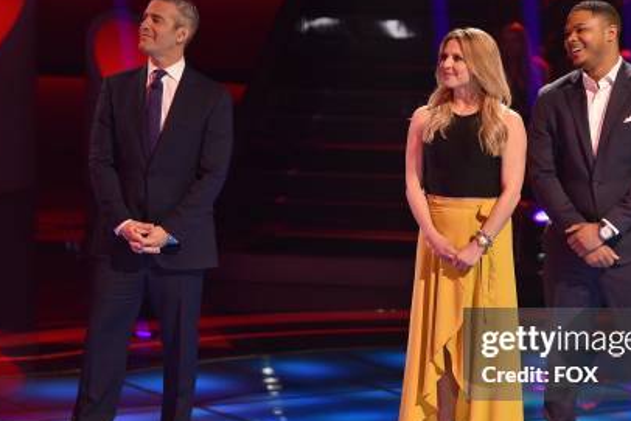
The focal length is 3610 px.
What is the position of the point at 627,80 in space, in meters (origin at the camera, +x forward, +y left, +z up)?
(11.83, -1.02, 0.43)

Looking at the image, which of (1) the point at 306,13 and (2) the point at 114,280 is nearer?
(2) the point at 114,280

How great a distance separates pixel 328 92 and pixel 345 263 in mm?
4300

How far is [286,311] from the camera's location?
66.1 ft

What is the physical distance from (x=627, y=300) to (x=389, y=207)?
38.7ft

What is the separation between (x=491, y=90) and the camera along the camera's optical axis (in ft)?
39.4

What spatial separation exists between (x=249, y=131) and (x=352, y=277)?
3382 mm

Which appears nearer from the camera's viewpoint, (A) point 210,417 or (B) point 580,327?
(B) point 580,327

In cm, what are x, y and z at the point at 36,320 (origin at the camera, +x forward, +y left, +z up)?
(1910, 147, -58)

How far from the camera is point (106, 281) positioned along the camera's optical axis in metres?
12.4

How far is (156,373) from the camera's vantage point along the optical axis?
52.4 ft

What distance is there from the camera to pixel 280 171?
24.4 m

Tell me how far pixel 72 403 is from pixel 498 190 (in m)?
3.17

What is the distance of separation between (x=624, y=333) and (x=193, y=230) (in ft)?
5.18

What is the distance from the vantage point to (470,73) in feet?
39.3

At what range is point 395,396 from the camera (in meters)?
15.1

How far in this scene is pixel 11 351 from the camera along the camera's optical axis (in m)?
17.0

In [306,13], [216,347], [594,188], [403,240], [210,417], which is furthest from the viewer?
[306,13]

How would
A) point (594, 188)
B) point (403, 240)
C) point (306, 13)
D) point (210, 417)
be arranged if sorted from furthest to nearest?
point (306, 13), point (403, 240), point (210, 417), point (594, 188)

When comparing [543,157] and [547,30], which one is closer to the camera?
[543,157]

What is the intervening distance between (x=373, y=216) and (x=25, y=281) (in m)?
2.93

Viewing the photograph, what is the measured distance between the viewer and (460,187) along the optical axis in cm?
1212

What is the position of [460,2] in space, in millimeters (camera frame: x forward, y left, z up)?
(27675, -1114, 1597)
